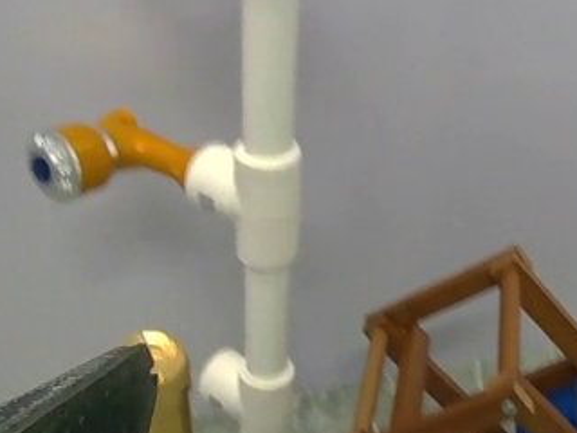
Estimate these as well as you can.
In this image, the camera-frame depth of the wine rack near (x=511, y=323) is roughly 44 cm.
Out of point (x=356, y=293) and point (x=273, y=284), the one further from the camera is point (x=356, y=293).
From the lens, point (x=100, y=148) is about 44 cm away.
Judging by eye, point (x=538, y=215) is 65 cm from the camera.
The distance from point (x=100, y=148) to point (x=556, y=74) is 34 cm.
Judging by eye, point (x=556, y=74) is 58 cm from the camera.
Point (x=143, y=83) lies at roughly 52 cm from the camera.
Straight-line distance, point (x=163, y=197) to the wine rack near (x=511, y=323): 26 cm.
